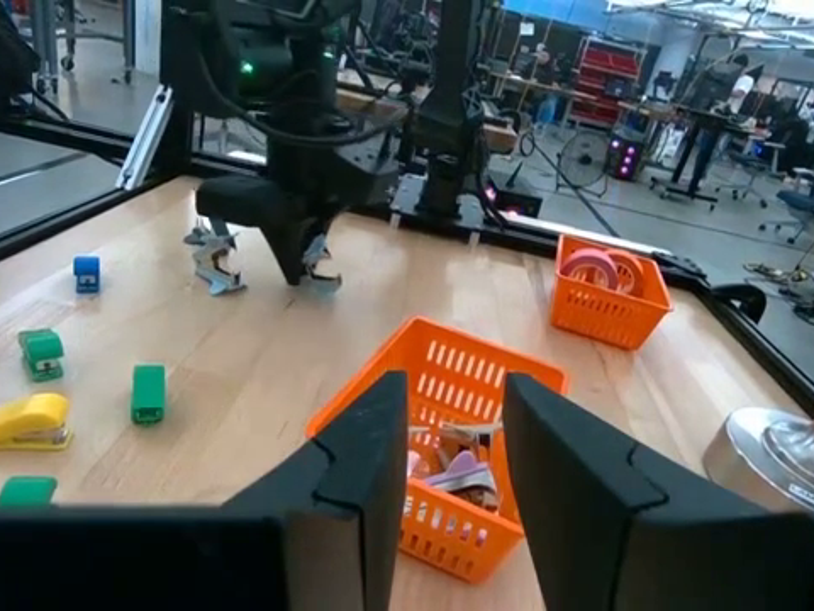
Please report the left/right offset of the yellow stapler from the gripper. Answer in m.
Left: 0.203 metres
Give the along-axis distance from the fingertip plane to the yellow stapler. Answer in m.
Approximately 0.136 metres
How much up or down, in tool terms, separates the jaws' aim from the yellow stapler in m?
Down: 0.095 metres
